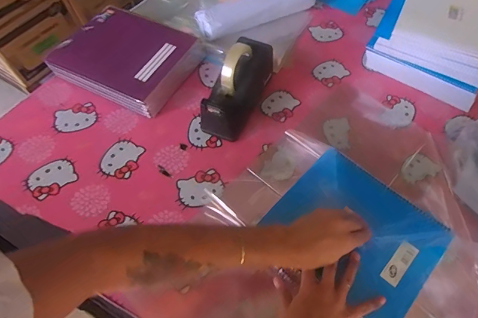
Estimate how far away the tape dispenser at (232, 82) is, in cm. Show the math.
Edge pixels: (261, 42), (212, 135)
Real span ≈ 21.0 cm
Apparent span = √((261 - 212)² + (135 - 42)²) = 105 px
Focal length ≈ 340 px
Distance from the camera = focal length · real span / apparent span = 340 · 21.0 / 105 = 68.0 cm
